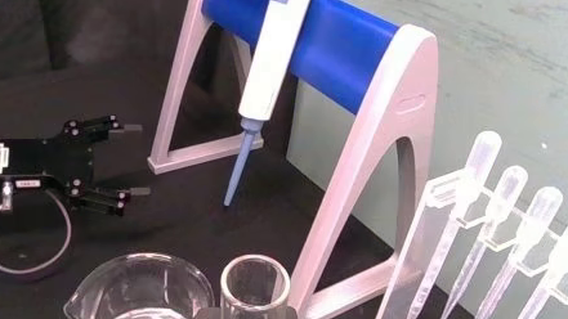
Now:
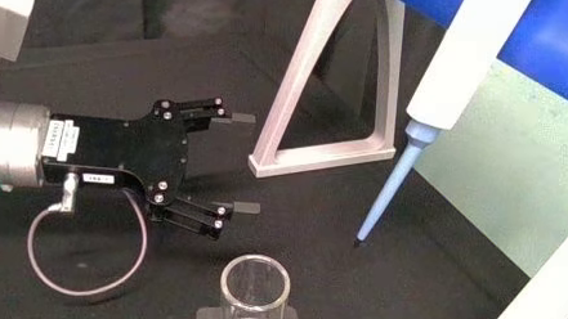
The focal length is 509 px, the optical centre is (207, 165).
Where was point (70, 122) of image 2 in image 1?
[1, 145]
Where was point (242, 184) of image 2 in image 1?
[144, 180]
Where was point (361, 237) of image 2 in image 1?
[226, 203]
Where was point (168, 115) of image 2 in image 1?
[75, 131]
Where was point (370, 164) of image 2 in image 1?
hidden
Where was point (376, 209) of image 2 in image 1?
[232, 181]
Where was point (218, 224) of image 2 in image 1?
[120, 205]
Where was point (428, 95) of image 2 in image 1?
[251, 100]
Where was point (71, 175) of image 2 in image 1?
[7, 183]
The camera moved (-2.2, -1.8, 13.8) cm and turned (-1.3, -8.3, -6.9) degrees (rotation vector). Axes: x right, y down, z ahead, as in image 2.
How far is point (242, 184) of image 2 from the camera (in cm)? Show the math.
Same point in image 1: (144, 180)
Lens distortion: small
Without the rotation = (144, 180) rotated by (1.3, 8.3, 6.9) degrees = (217, 165)
Shift in x = 217 − 242 = -25 px
Pixels from centre = 217 − 207 = 10 px
Depth = (focal length × move right − pixels from centre × move ahead) / shift = (509 × (-2.2) − 10 × 13.8) / (-25) = (-1119.8 − 138) / (-25) = -1257.8 / (-25) = 50.3 cm
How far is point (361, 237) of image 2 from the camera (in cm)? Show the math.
Same point in image 1: (226, 203)
Lens distortion: small
Without the rotation = (226, 203) rotated by (1.3, 8.3, 6.9) degrees = (296, 198)
Shift in x = 296 − 361 = -65 px
Pixels from centre = 296 − 207 = 89 px
Depth = (focal length × move right − pixels from centre × move ahead) / shift = (509 × (-2.2) − 89 × 13.8) / (-65) = (-1119.8 − 1228.2) / (-65) = -2348 / (-65) = 36.1 cm
